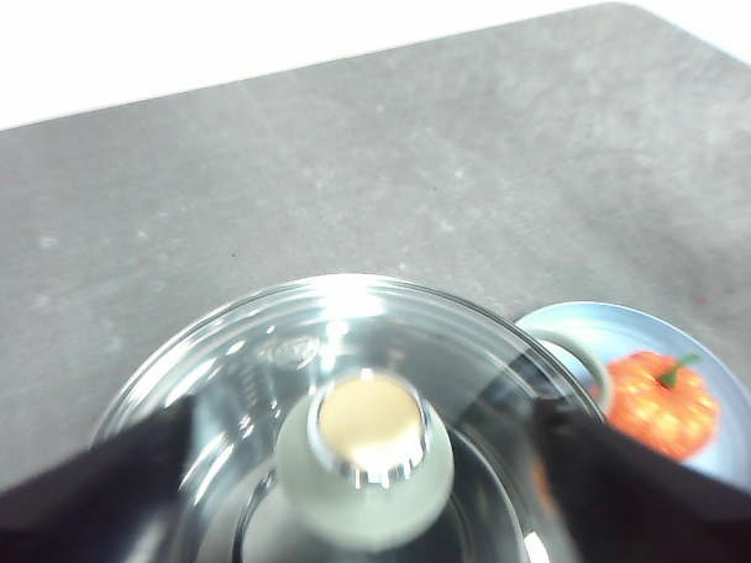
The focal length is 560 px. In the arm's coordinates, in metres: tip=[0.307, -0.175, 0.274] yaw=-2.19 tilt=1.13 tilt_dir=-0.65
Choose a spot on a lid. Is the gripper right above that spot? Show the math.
Lid: pixel (365, 459)
Where the gripper would land: (350, 553)
Error right in the picture: about 0.004 m
Error up in the picture: about 0.021 m
Picture right, in the arm's axes = (cos(yaw), sin(yaw)) = (cos(-2.19), sin(-2.19)) = (-0.580, -0.814)
Picture up, in the arm's axes = (-sin(yaw), cos(yaw)) = (0.814, -0.580)
Move = error right * picture right + error up * picture up = 0.004 * (-0.580, -0.814) + 0.021 * (0.814, -0.580) = (0.015, -0.015) m
Goal = tip + move = (0.307, -0.175) + (0.015, -0.015) = (0.322, -0.190) m
Length of the move = sqrt(0.015^2 + (-0.015)^2) = 0.021 m
Lined up (within 0.02 m)? 0.021 >= 0.02, so no
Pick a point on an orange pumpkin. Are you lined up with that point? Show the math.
Orange pumpkin: pixel (665, 408)
Where the gripper would land: (350, 553)
Error right in the picture: about 0.210 m
Error up in the picture: about 0.134 m
Picture right, in the arm's axes = (cos(yaw), sin(yaw)) = (cos(-2.19), sin(-2.19)) = (-0.580, -0.814)
Picture up, in the arm's axes = (-sin(yaw), cos(yaw)) = (0.814, -0.580)
Move = error right * picture right + error up * picture up = 0.210 * (-0.580, -0.814) + 0.134 * (0.814, -0.580) = (-0.013, -0.249) m
Goal = tip + move = (0.307, -0.175) + (-0.013, -0.249) = (0.294, -0.424) m
Length of the move = sqrt((-0.013)^2 + (-0.249)^2) = 0.249 m
Lined up (within 0.02 m)? 0.249 >= 0.02, so no
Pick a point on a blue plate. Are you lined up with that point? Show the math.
Blue plate: pixel (615, 332)
Where the gripper would land: (350, 553)
Error right in the picture: about 0.224 m
Error up in the picture: about 0.233 m
Picture right, in the arm's axes = (cos(yaw), sin(yaw)) = (cos(-2.19), sin(-2.19)) = (-0.580, -0.814)
Picture up, in the arm's axes = (-sin(yaw), cos(yaw)) = (0.814, -0.580)
Move = error right * picture right + error up * picture up = 0.224 * (-0.580, -0.814) + 0.233 * (0.814, -0.580) = (0.060, -0.317) m
Goal = tip + move = (0.307, -0.175) + (0.060, -0.317) = (0.367, -0.492) m
Length of the move = sqrt(0.060^2 + (-0.317)^2) = 0.323 m
Lined up (within 0.02 m)? 0.323 >= 0.02, so no
